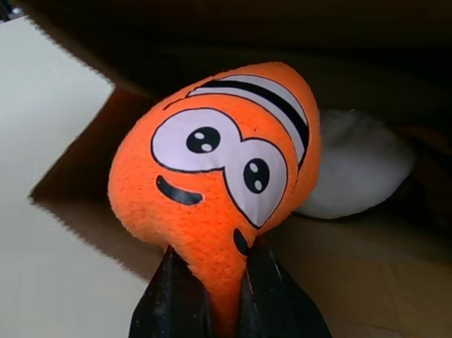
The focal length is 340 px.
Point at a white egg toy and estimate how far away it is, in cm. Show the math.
Position in the image: (359, 165)
Edge pixels: (349, 215), (373, 117)
Size in the image = sqrt((373 - 349)^2 + (215 - 117)^2) = 101 px
True size ≈ 5.5 cm
Depth = focal length * true size / size in the image = 340 * 5.5 / 101 = 18.5 cm
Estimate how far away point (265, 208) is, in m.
0.081
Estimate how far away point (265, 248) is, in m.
0.074
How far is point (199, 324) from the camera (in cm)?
6.2
